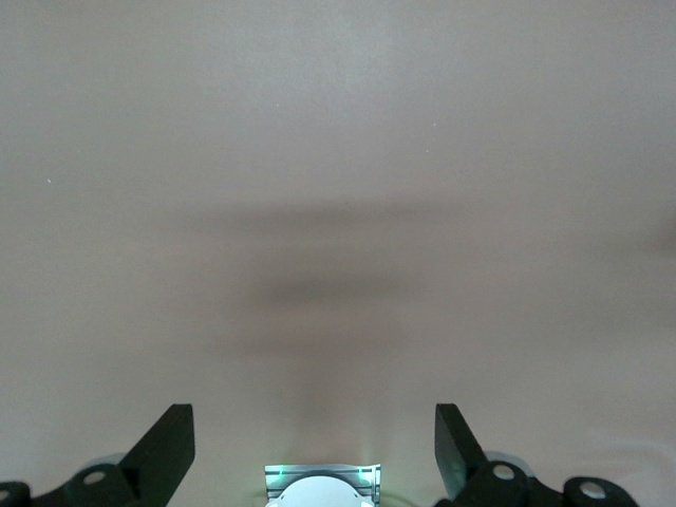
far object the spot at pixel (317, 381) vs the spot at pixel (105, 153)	the spot at pixel (317, 381)
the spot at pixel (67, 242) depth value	55 centimetres
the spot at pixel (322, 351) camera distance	62 centimetres
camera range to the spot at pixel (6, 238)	55 centimetres
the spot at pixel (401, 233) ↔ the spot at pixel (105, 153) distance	40 centimetres
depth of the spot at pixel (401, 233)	56 centimetres
